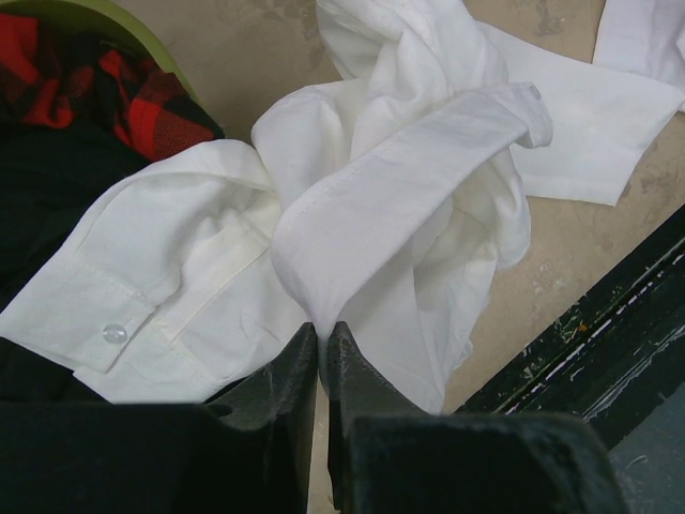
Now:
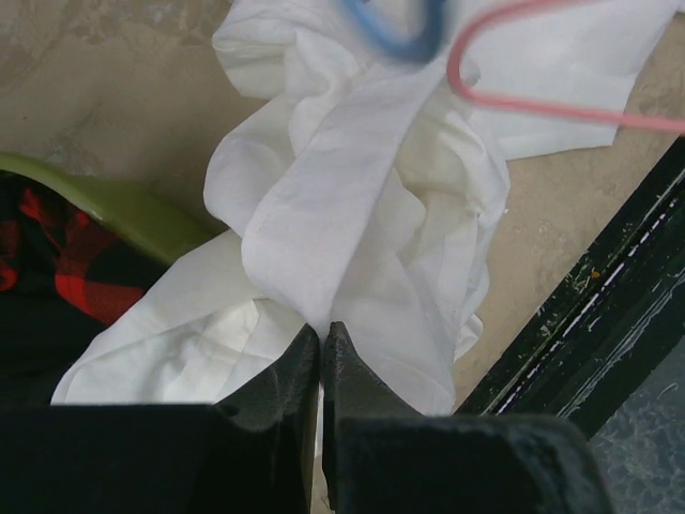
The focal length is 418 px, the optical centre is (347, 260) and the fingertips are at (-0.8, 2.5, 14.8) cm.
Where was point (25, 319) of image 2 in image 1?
[68, 155]
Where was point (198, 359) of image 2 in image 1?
[236, 228]
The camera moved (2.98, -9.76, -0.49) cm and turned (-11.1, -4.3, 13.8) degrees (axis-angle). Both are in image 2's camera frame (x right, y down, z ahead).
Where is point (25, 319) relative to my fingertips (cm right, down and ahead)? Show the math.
Match in image 1: (68, 155)
Lens distortion: small
Without the rotation = (68, 155) rotated by (11.1, 4.3, -13.8) degrees = (72, 140)
Shift in y = 140 - 319 = -179 px
Pixels from centre = 140 - 260 = -120 px
Depth = (focal length * move down - pixels from centre * move ahead) / shift = (418 * (-9.76) - (-120) * (-0.49)) / (-179) = (-4079.68 - 58.8) / (-179) = -4138.48 / (-179) = 23.1 cm
Right of the camera ~ -18.1 cm
Down from the camera ~ 3.3 cm
From the fingertips = (right, down, depth) - fingertips = (-18.1, 3.3, 23.1) - (-0.8, 2.5, 14.8) = (-17.3, 0.8, 8.3) cm
Between the fingers? no
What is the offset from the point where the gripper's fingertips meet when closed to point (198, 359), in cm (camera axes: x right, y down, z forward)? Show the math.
Match in image 1: (236, 228)
Lens distortion: small
Without the rotation = (236, 228) rotated by (11.1, 4.3, -13.8) degrees = (252, 171)
Shift in y = 171 - 359 = -188 px
Pixels from centre = 171 - 260 = -89 px
Depth = (focal length * move down - pixels from centre * move ahead) / shift = (418 * (-9.76) - (-89) * (-0.49)) / (-188) = (-4079.68 - 43.61) / (-188) = -4123.29 / (-188) = 21.9 cm
Right of the camera = (x - centre x) * depth / focal length = (198 - 347) * 21.9 / 418 = -7.8 cm
Down from the camera = (y - centre y) * depth / focal length = (359 - 260) * 21.9 / 418 = 5.2 cm
From the fingertips = (right, down, depth) - fingertips = (-7.8, 5.2, 21.9) - (-0.8, 2.5, 14.8) = (-7.0, 2.7, 7.1) cm
Between the fingers? no
